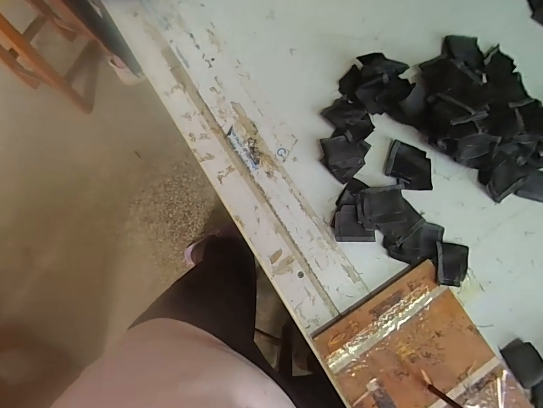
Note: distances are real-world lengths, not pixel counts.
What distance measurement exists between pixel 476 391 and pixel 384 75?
0.406m

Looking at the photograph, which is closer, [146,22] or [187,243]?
[146,22]

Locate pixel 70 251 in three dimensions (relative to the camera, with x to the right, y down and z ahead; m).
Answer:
(-0.759, 0.174, 1.183)

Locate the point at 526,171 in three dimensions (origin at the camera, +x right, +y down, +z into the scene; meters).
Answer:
(0.350, -0.046, 0.413)

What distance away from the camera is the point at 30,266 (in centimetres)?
118.0

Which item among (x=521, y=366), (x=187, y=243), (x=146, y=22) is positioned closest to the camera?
(x=521, y=366)

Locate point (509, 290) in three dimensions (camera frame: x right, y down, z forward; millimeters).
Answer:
(307, 111, 396)

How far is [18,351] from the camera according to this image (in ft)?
3.114

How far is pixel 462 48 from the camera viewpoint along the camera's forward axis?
449 mm

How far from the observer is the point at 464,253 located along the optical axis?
402 millimetres

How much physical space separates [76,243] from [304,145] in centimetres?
111.1

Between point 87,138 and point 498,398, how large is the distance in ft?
4.637

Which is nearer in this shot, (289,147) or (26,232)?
(289,147)

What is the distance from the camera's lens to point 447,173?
1.385 ft

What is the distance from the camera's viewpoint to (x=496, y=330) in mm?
387

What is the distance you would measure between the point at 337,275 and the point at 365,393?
0.439 ft

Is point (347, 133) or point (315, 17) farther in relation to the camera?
point (315, 17)

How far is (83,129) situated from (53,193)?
0.276 meters

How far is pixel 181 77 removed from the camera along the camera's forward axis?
0.443 m

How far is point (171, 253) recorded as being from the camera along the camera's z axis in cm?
114.9

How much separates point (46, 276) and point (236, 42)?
118.2 cm

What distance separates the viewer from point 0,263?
117.4 cm

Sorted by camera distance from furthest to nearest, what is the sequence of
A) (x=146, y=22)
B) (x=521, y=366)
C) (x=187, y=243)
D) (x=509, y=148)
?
(x=187, y=243) > (x=146, y=22) > (x=509, y=148) > (x=521, y=366)
